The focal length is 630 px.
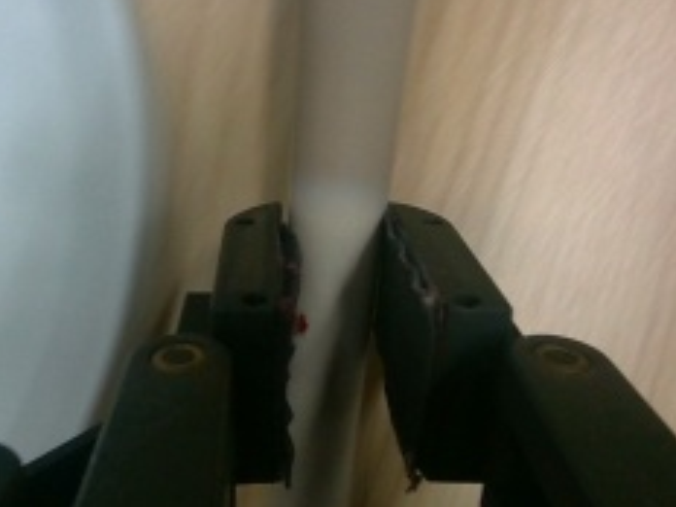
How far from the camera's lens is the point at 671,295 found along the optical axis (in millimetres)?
117

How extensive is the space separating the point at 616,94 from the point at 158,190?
0.084 meters

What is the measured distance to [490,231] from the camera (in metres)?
0.116

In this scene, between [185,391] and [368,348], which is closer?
[185,391]

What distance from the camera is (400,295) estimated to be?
84 mm

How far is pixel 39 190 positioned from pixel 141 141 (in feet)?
0.067

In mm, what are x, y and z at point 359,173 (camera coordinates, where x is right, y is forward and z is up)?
(3, 83, 11)

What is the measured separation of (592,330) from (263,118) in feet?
0.230

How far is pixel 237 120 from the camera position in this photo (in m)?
0.116

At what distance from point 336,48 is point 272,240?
0.027m

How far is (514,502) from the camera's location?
0.235ft

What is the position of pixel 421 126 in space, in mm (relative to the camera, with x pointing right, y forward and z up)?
(15, 116, 23)

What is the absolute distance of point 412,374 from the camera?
80mm

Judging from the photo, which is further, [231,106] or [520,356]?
[231,106]

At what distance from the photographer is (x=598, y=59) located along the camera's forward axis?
11.7 cm

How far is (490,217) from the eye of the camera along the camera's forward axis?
4.58 inches

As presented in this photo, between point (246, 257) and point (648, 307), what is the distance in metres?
0.074

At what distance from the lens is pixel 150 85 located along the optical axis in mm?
113

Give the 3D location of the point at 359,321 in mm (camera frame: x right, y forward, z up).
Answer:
(3, 92, -10)

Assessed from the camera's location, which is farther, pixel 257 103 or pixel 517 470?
pixel 257 103

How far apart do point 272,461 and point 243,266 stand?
0.025 metres
